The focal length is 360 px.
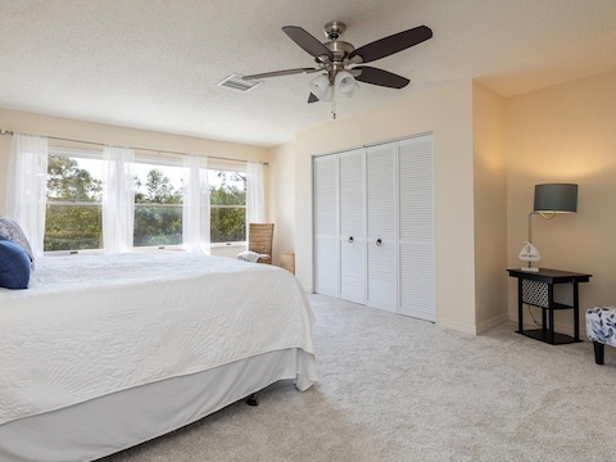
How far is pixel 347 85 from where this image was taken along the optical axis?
235 cm

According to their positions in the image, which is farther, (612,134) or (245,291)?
(612,134)

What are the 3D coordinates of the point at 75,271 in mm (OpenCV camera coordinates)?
(-1558, 267, 2301)

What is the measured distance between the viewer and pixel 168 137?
5.47m

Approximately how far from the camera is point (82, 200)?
4740 mm

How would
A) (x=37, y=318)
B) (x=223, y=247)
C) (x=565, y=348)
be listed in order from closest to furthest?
(x=37, y=318) → (x=565, y=348) → (x=223, y=247)

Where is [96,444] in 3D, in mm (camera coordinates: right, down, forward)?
(-971, 975, 1623)

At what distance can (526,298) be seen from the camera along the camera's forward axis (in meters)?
3.82

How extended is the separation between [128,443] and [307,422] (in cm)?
93

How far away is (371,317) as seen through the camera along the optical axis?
13.9 feet

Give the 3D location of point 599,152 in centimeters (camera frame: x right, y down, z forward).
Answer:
(275, -76, 362)

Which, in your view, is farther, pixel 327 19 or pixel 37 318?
pixel 327 19

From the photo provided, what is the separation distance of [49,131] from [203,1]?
3541mm

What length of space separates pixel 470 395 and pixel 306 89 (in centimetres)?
304

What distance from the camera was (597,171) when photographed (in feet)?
12.0

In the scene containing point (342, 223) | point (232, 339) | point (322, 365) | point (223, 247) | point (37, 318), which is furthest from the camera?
point (223, 247)

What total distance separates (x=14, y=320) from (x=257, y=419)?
1.35 metres

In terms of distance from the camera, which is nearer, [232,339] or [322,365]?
[232,339]

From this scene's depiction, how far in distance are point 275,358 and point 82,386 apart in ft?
3.67

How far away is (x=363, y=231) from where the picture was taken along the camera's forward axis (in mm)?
4774

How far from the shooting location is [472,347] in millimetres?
3345

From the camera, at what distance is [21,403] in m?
1.38

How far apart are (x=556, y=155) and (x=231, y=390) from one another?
3.85 m
